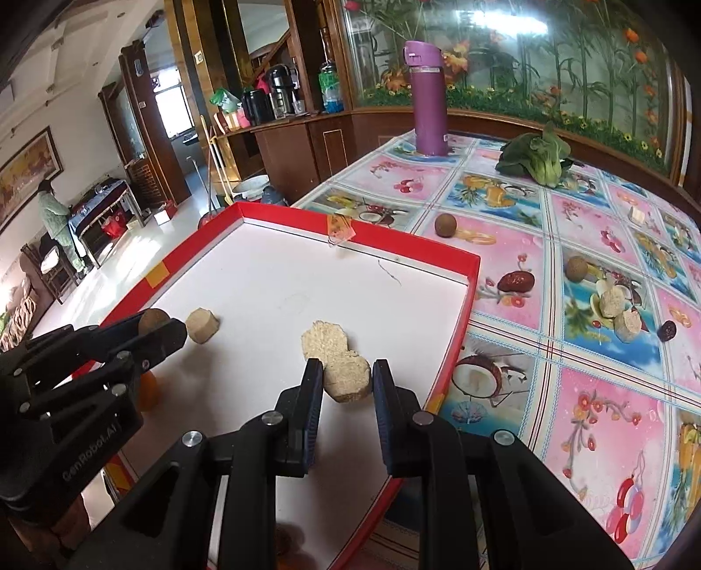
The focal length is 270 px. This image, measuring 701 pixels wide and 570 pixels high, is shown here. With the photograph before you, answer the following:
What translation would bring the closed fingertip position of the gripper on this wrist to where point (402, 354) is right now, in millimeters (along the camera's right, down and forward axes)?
(33, -1, 32)

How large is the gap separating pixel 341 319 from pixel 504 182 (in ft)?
1.086

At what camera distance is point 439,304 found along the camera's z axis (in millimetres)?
186

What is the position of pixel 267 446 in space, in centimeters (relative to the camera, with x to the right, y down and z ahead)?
(-2.2, 4.1, 6.4)

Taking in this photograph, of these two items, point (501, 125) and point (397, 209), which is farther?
point (501, 125)

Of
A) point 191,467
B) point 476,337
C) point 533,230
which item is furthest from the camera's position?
point 533,230

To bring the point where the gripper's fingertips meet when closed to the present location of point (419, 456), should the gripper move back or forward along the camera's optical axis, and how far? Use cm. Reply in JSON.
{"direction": "back", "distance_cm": 6.6}

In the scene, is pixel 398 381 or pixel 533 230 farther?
pixel 533 230

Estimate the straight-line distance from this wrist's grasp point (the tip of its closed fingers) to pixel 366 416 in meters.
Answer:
0.031

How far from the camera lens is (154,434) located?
0.128m

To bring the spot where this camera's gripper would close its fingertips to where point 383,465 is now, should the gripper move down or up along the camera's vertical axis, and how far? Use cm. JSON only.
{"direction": "down", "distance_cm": 4.9}

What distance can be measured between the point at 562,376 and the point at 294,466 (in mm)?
169

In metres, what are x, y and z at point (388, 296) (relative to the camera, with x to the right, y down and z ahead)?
(0.030, 0.000, 0.196)

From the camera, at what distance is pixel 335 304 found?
195 mm

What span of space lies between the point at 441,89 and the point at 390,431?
499mm

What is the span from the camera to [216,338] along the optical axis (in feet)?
0.594

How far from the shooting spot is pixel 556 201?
27.6cm

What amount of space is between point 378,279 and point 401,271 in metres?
0.021

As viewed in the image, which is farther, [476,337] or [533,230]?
[533,230]

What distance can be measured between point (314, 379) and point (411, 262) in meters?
0.142

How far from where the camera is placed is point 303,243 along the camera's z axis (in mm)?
251

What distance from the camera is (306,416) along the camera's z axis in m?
0.078

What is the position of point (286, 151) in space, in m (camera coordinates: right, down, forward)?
(-0.348, -0.832, 1.363)

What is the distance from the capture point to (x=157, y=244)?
6.989 feet

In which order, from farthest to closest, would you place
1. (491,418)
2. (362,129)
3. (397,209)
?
(362,129), (397,209), (491,418)

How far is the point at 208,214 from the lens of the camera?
2.017 m

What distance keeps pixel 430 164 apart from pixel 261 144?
1394 millimetres
